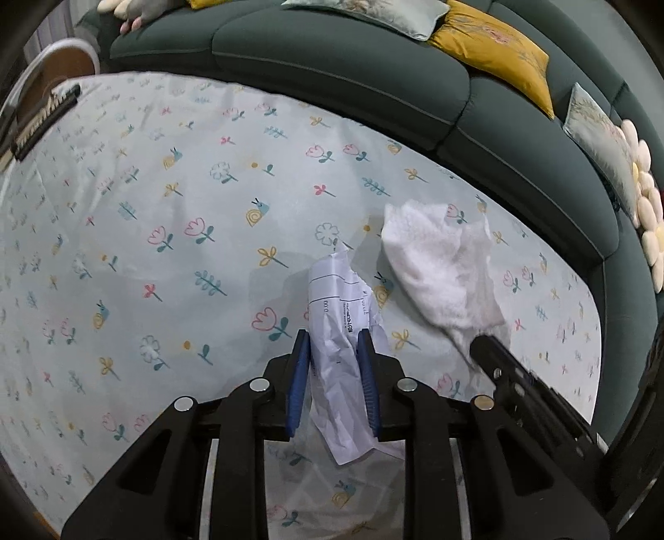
What's the range from the camera to the spot at x=384, y=362?
Answer: The z-distance from the camera to the spot at x=384, y=362 is 91 mm.
Give a pixel on the flowered tablecloth, and its distance along the optical axis in millimetres. Answer N/A if you can't see it.
Answer: x=174, y=233, 147 mm
Give the pixel coordinates of a crumpled printed paper slip. Answer N/A if you can't see it.
Answer: x=338, y=328
Please report how much more distance separates the camera from the spot at x=433, y=77 than from the spot at x=407, y=256.
Answer: The front-to-back separation from the spot at x=407, y=256 back to the spot at x=433, y=77 is 273 mm.
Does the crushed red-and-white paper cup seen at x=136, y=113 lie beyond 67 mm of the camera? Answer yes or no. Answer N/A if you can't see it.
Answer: N/A
Give the pixel coordinates of a crumpled white tissue. Answer N/A if you can't see it.
Answer: x=440, y=266
